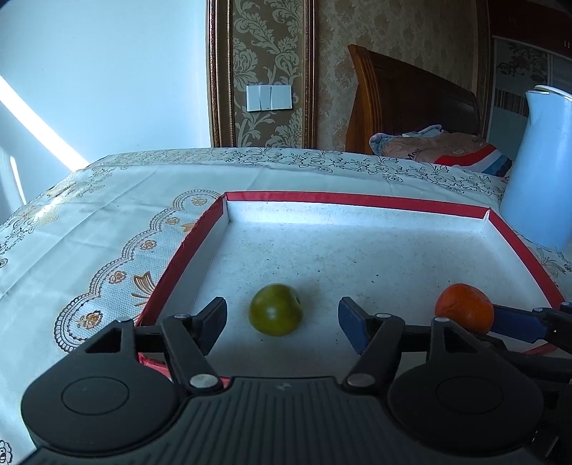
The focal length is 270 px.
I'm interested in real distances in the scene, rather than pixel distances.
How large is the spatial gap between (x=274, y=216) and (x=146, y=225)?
0.152 m

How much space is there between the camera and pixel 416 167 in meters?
0.484

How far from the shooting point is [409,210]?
267mm

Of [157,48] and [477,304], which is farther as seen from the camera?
[157,48]

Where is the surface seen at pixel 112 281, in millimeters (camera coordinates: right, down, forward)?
(-155, 39, 205)

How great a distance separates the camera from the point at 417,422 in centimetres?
4.2

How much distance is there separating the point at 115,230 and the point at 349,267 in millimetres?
266

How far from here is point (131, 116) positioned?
667 mm

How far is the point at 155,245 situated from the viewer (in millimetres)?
255

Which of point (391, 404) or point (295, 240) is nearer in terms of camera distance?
point (391, 404)

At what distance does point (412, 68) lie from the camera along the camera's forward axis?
1152 mm

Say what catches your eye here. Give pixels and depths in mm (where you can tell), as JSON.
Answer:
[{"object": "green fruit", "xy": [275, 309], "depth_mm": 152}, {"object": "patterned tablecloth", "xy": [107, 221], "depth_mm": 294}, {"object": "orange", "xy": [464, 307], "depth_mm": 125}, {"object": "pale blue kettle", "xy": [540, 171]}]

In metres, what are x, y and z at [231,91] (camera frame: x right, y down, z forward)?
(-0.164, -0.465, 0.745)

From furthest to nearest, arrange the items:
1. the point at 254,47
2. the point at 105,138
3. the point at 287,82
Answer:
the point at 287,82, the point at 254,47, the point at 105,138

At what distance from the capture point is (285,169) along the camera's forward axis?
0.435m

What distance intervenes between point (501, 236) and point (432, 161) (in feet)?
2.517

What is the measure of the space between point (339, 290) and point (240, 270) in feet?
0.274

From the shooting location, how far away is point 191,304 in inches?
7.39
